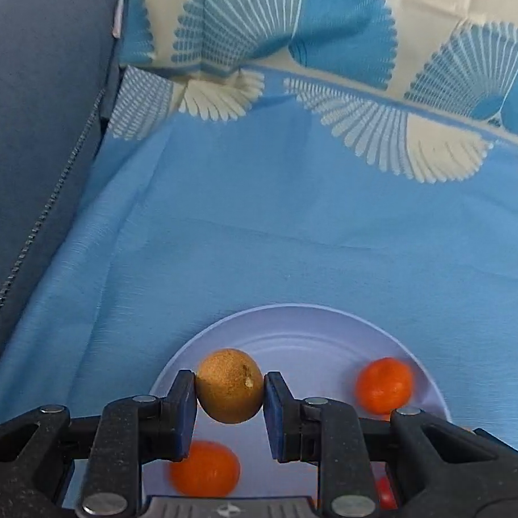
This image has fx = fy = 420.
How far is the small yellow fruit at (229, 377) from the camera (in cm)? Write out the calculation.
Physical size: about 2.5 cm
Endpoints: (229, 349), (229, 423)
Size in the image = 423 - 349 = 74 px
Depth = focal length * physical size / size in the image = 420 * 2.5 / 74 = 14.2 cm
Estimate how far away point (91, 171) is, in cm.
36.3
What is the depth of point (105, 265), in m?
0.298
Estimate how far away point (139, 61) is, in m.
0.410
